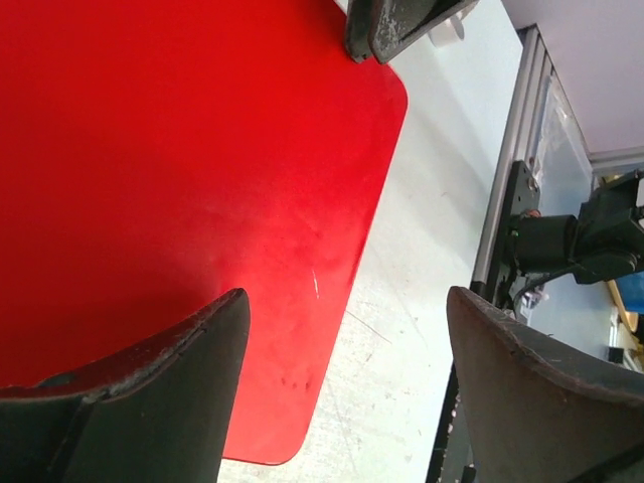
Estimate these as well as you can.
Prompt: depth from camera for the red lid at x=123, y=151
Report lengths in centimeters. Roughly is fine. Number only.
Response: 13

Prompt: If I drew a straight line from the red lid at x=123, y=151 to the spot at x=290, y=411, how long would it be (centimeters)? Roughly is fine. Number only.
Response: 12

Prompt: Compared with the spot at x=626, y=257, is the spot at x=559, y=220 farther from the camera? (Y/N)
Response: Y.

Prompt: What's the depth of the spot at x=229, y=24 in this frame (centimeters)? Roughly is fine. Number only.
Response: 16

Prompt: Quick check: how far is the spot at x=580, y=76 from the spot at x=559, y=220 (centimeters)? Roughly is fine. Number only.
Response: 32

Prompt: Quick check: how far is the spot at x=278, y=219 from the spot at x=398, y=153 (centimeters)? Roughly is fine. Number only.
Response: 20

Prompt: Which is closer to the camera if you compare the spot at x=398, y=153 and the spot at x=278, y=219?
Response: spot at x=278, y=219

